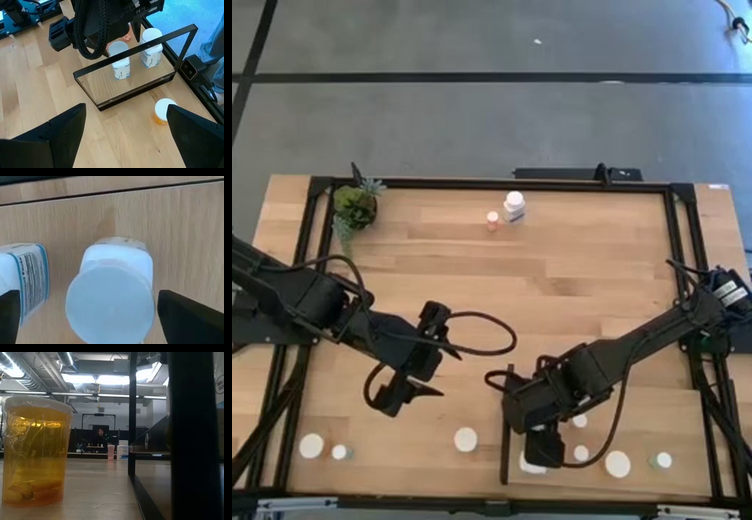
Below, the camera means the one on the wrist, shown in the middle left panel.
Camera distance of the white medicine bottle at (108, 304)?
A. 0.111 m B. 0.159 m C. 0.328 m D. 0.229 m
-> A
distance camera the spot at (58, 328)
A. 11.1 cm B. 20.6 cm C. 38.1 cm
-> B
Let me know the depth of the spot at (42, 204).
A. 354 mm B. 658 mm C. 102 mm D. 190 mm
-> D
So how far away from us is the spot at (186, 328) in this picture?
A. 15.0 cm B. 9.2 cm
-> B
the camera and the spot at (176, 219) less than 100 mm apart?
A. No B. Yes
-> A
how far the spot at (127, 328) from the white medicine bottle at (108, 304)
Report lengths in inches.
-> 0.5 in.
